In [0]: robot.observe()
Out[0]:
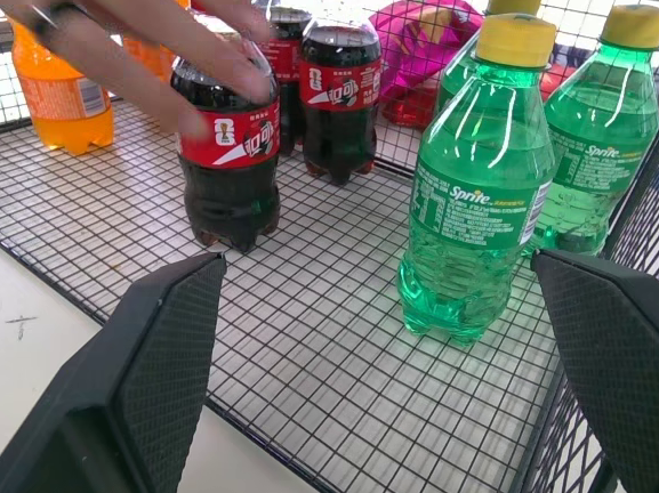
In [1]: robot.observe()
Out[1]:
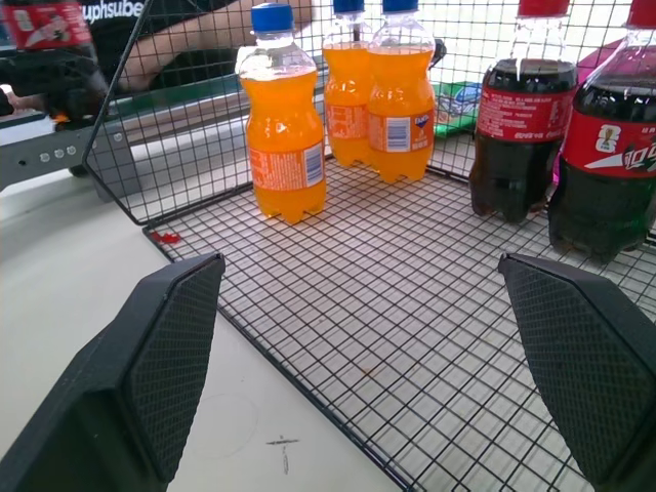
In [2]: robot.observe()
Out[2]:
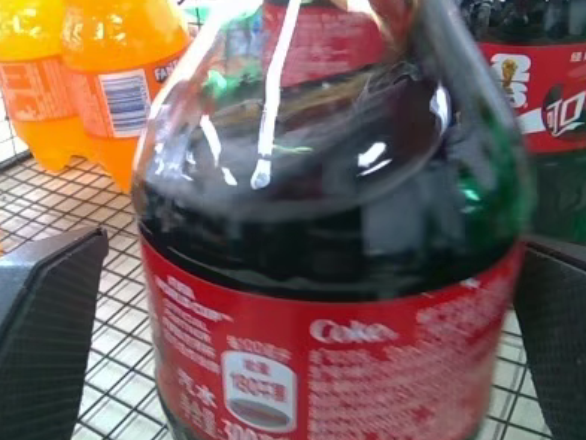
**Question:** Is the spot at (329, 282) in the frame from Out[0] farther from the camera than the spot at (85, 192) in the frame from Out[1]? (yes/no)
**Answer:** No

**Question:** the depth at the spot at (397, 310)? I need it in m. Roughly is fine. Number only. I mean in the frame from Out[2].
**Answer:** 0.07

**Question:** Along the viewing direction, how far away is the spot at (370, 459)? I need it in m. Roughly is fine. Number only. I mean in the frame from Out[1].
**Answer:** 0.18

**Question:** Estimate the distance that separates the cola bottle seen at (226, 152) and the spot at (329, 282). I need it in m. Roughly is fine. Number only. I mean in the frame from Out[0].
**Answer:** 0.10

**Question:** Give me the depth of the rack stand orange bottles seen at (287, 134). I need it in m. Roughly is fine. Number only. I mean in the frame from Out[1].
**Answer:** 0.31

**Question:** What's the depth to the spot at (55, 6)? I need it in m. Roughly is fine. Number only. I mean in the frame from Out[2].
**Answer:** 0.28

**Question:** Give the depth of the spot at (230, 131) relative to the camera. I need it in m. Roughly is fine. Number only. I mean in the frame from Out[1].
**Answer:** 0.48

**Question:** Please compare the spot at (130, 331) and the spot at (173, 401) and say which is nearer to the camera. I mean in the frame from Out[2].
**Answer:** spot at (173, 401)

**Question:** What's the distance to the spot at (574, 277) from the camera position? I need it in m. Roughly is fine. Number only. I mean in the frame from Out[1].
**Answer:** 0.08

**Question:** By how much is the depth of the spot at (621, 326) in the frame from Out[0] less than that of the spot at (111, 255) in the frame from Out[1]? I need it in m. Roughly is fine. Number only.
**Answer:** 0.25

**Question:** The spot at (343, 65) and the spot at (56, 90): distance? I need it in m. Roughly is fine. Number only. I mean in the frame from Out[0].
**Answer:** 0.23

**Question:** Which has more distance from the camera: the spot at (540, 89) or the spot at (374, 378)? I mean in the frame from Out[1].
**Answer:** spot at (540, 89)

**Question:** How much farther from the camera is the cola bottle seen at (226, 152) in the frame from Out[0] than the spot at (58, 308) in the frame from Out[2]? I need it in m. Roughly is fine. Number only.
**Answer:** 0.19

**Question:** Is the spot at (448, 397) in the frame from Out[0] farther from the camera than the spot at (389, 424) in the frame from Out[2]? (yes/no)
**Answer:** Yes

